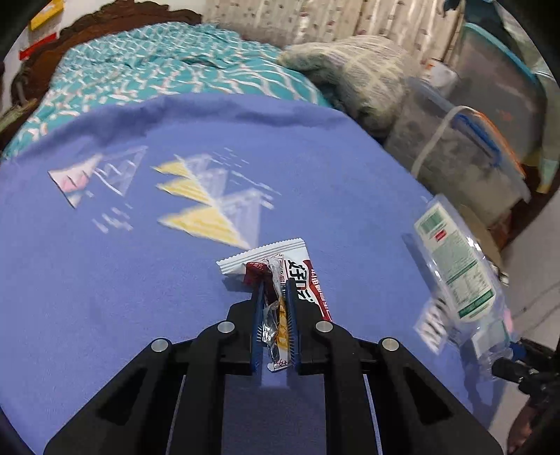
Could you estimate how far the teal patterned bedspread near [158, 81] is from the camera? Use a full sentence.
The distance between the lens and the teal patterned bedspread near [158, 81] is 16.7 inches.
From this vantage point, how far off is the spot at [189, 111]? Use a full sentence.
From the viewpoint of this photo, the spot at [189, 111] is 10.6 inches away.
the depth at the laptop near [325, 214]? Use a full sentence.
I don't see a laptop.
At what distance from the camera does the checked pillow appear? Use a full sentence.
Along the camera's viewing axis, the checked pillow is 16.6 inches out.
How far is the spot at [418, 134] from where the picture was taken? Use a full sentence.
In camera coordinates, the spot at [418, 134] has a depth of 16.7 inches.
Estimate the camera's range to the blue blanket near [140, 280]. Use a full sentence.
The blue blanket near [140, 280] is at a depth of 4.8 inches.
